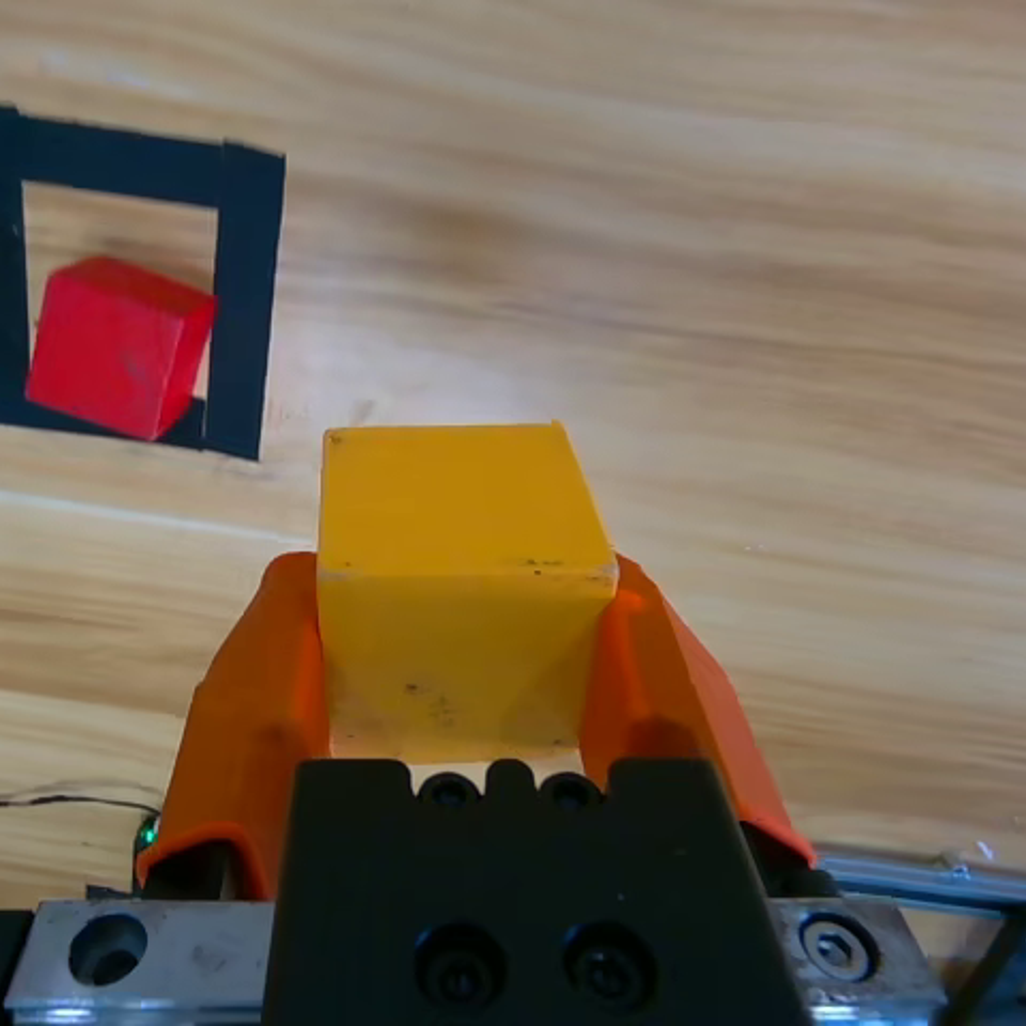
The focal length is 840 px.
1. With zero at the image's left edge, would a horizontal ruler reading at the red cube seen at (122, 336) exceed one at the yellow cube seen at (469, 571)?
no
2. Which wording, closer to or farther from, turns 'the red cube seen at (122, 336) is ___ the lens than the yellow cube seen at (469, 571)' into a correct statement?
farther from
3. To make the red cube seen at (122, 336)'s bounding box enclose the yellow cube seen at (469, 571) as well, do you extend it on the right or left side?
right
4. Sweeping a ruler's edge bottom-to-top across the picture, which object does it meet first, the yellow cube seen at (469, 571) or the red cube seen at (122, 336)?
the yellow cube
